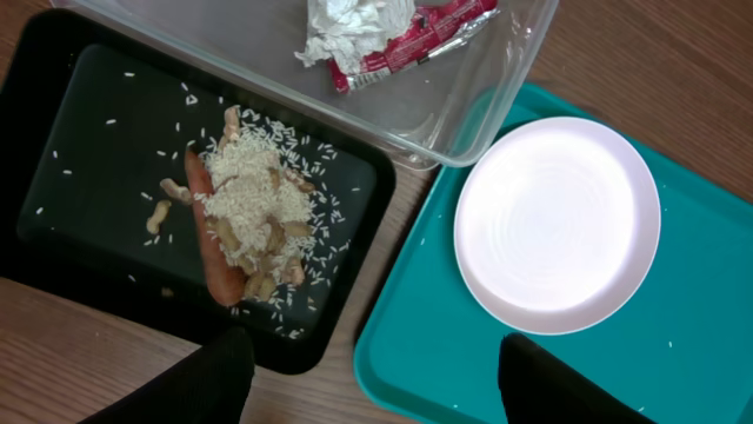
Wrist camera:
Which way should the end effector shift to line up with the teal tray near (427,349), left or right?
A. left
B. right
B
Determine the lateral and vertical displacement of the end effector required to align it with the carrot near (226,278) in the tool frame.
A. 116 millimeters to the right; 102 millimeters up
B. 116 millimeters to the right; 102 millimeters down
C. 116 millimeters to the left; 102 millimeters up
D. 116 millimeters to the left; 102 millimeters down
D
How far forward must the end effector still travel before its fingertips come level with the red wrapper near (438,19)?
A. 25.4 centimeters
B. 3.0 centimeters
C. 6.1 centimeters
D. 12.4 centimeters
A
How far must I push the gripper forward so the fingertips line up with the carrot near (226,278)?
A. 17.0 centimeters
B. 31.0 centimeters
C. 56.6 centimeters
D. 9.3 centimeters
A
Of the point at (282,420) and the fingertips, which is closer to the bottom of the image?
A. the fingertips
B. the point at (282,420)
B
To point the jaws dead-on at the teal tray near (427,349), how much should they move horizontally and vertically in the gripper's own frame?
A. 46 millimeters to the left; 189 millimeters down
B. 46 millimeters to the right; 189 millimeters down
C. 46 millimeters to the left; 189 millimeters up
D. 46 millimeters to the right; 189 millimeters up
B
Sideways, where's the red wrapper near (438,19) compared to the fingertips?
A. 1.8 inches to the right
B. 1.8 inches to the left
A
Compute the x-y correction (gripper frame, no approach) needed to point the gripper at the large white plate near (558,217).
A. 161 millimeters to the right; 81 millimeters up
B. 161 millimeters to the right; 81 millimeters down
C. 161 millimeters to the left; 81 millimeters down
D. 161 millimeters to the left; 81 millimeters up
B
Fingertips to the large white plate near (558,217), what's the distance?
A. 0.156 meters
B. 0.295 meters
B
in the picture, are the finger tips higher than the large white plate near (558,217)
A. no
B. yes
A
